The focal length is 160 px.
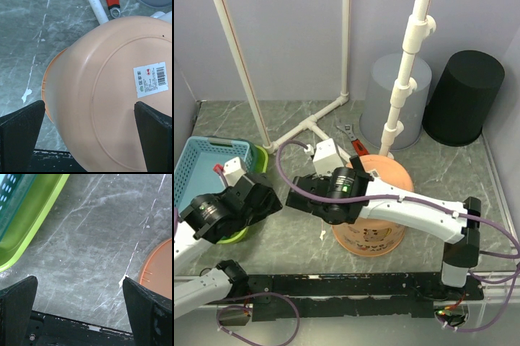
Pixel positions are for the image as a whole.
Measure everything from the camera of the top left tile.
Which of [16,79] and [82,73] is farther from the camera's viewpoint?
[16,79]

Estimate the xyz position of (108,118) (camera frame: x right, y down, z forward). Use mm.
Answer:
(20, 29, 141)

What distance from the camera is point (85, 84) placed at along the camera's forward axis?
130mm

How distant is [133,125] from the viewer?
15.1 cm

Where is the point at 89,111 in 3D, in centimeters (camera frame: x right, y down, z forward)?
(0.3, 2.2, 13.3)

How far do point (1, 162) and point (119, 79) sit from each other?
0.107m

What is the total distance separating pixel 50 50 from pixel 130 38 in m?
0.269

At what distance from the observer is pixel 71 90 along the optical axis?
129 millimetres

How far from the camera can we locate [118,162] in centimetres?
14.1

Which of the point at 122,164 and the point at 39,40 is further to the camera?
the point at 39,40

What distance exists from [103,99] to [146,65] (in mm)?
59

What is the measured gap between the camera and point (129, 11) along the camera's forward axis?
1.411 feet

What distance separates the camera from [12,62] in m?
0.356

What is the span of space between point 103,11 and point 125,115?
31.8cm

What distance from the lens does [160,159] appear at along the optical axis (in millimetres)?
89

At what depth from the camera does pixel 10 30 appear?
0.352 m

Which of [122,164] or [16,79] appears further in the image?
[16,79]
